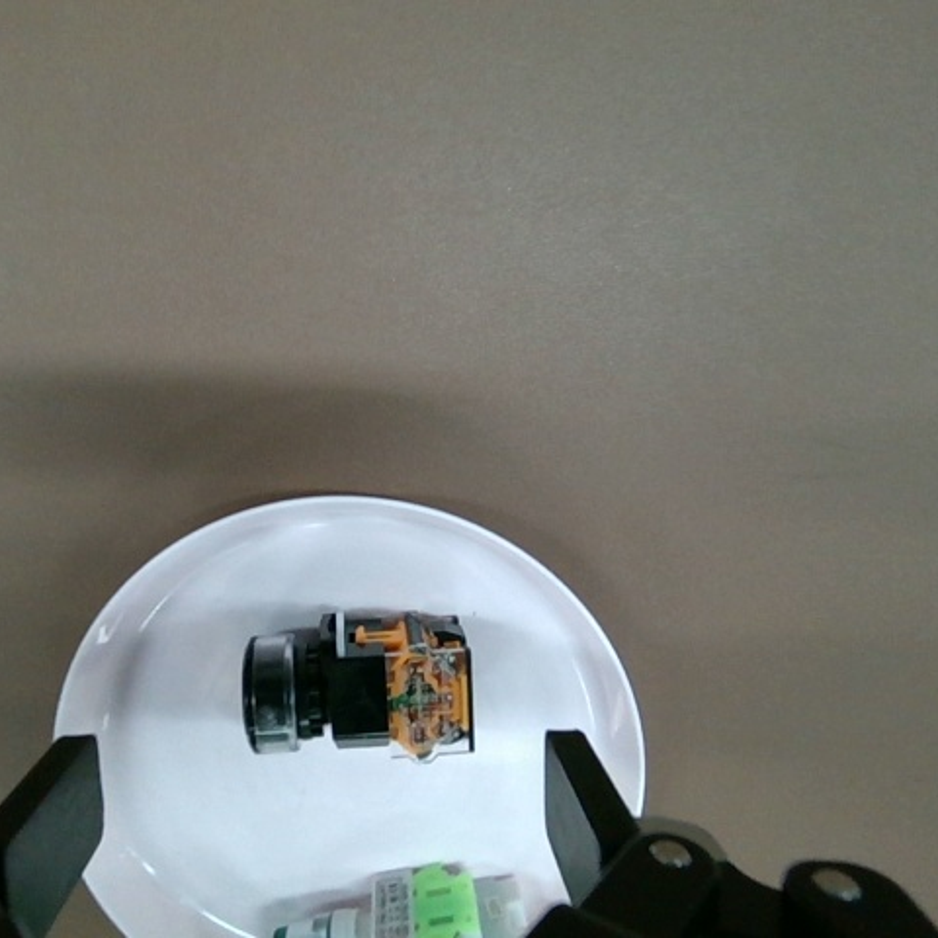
Does the TCP fall short of the plate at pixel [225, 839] after 2 inches along its heading?
Answer: Yes
Which way should you move, and how far in each direction, so you point directly at the plate (inches)? Reply in plain English.
Answer: Approximately 2 inches left and 3 inches down.
